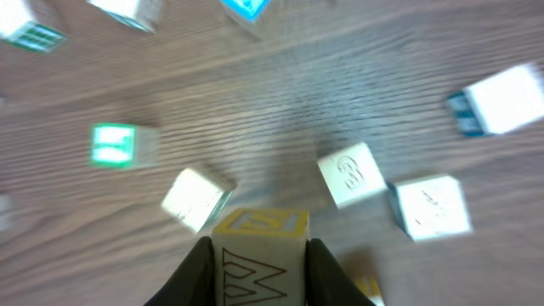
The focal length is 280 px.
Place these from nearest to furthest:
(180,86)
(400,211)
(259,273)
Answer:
(259,273) → (400,211) → (180,86)

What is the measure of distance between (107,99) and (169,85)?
0.056 m

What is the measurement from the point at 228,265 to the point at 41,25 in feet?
0.811

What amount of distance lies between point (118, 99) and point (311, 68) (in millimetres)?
155

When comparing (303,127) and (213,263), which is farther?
(303,127)

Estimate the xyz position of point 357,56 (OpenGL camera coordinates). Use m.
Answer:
(0.060, 0.065, -0.188)

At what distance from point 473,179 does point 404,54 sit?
9.2 cm

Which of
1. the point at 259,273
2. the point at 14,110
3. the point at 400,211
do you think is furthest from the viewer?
the point at 14,110

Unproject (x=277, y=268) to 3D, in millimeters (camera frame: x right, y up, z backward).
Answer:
(2, -35, -82)

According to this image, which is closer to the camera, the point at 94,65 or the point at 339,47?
the point at 339,47

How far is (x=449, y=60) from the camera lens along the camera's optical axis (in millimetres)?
177

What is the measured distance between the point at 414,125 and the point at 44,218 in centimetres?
30.5

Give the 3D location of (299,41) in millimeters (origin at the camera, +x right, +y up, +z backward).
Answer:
(21, 79, -195)

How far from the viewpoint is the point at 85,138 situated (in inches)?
8.98

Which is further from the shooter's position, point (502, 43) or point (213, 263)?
point (502, 43)

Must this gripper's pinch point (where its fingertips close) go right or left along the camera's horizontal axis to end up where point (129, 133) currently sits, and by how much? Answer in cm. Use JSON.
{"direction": "left", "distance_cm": 9.4}

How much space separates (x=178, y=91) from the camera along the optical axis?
21.3 centimetres

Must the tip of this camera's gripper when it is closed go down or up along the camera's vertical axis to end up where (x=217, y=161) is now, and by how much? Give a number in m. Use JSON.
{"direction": "up", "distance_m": 0.028}

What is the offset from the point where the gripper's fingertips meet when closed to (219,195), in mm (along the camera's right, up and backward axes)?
(-31, 7, -81)

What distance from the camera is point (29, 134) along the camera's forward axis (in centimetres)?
23.9

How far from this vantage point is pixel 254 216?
0.103m

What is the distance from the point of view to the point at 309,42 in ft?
0.635

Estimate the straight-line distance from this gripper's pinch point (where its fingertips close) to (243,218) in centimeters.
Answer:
1.6

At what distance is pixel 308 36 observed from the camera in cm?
19.4

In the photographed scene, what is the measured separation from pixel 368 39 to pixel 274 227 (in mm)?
154

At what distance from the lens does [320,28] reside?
7.56 inches

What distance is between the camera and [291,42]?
19.6cm
